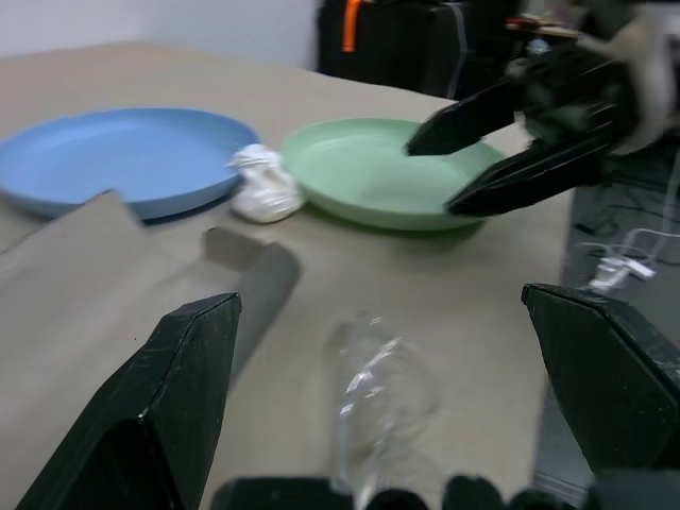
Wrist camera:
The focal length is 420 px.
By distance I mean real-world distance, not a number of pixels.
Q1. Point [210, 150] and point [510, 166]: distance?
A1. Approximately 263 mm

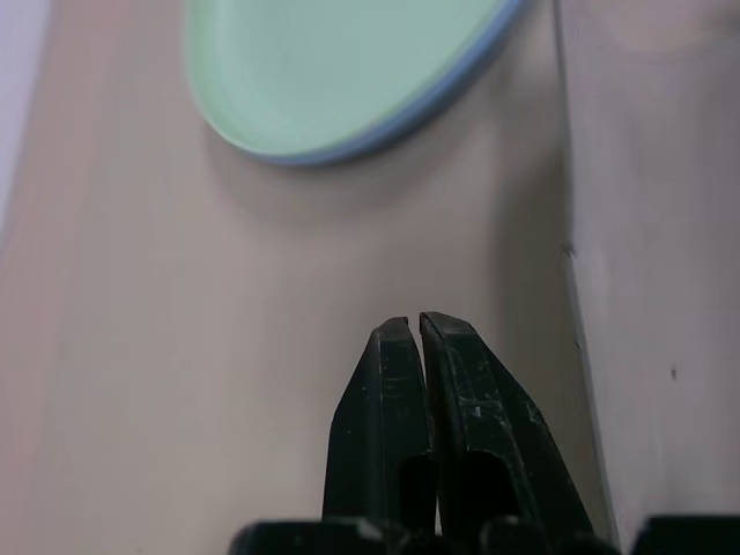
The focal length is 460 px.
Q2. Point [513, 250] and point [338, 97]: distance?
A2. Approximately 98 mm

